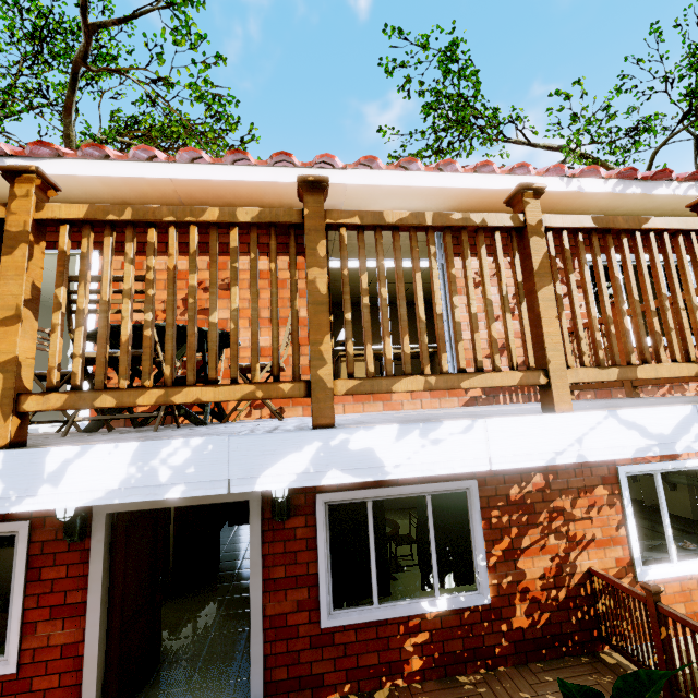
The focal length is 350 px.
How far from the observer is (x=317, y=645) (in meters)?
3.84

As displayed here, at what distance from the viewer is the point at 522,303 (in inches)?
63.8

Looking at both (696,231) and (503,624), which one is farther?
(503,624)

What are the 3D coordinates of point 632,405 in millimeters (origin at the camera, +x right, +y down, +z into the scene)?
(1551, 308, 1913)

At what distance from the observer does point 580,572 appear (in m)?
4.36

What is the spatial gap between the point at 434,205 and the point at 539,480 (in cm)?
387

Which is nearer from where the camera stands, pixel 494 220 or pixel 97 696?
pixel 494 220

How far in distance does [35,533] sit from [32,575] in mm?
400

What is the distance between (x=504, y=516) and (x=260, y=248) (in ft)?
15.1

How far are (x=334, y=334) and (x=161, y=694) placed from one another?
710 centimetres

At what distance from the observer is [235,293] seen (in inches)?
57.1

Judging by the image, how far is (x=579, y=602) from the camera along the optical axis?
4.30 m

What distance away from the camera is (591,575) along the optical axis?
4375 mm

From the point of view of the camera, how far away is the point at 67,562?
144 inches

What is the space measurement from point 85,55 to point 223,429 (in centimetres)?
1407

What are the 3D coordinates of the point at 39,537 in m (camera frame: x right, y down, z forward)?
(-3.25, 1.98, 3.67)

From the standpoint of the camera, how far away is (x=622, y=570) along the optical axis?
4.43 metres

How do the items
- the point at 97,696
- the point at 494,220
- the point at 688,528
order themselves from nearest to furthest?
1. the point at 494,220
2. the point at 97,696
3. the point at 688,528

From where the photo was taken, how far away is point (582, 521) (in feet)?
14.7

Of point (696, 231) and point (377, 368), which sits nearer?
point (696, 231)

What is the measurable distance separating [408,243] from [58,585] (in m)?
6.35

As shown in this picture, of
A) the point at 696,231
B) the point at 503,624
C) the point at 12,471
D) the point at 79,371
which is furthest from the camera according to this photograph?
the point at 503,624

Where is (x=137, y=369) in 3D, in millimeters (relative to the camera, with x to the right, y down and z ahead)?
(-1588, 152, 2627)
